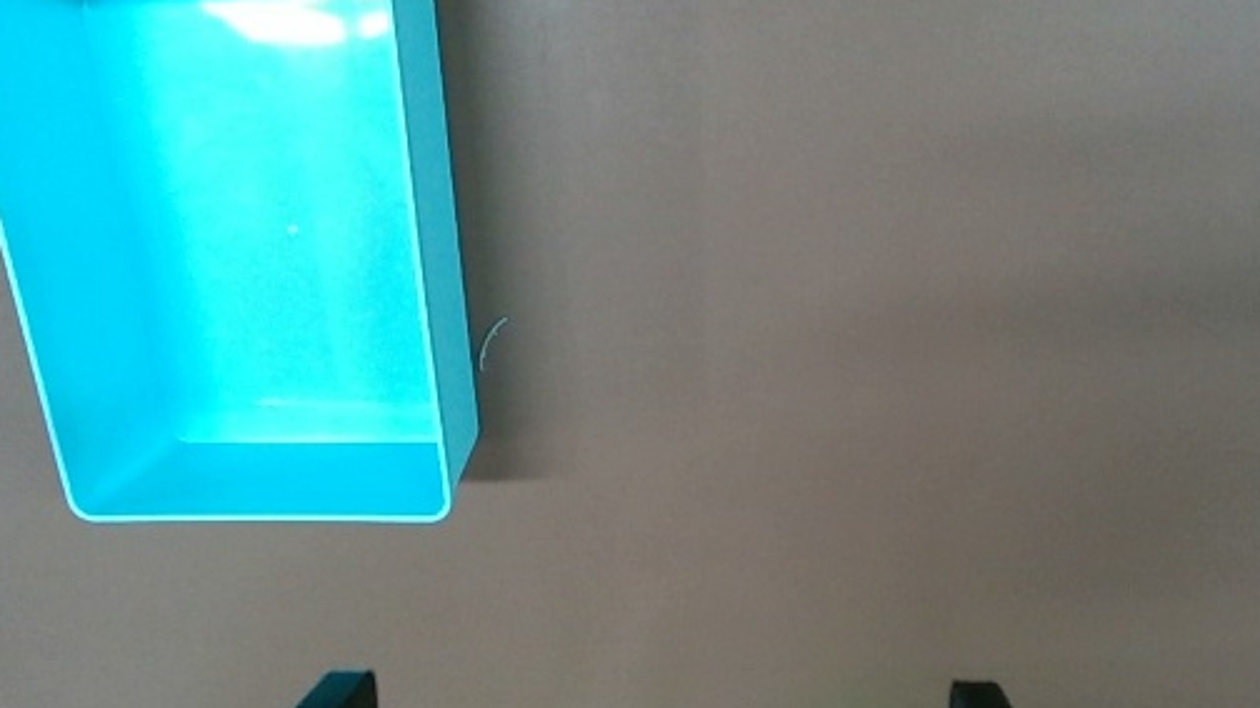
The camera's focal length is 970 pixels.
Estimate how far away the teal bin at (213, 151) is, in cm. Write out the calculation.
Physical size ≈ 26.3 cm
Edges: (5, 261), (453, 214)
Apparent size = √((453 − 5)² + (261 − 214)²) = 450 px
Distance = focal length × physical size ÷ apparent size = 970 × 26.3 ÷ 450 = 56.7 cm
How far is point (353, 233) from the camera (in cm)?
63.9
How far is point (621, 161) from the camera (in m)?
0.619
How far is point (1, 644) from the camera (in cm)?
75.2
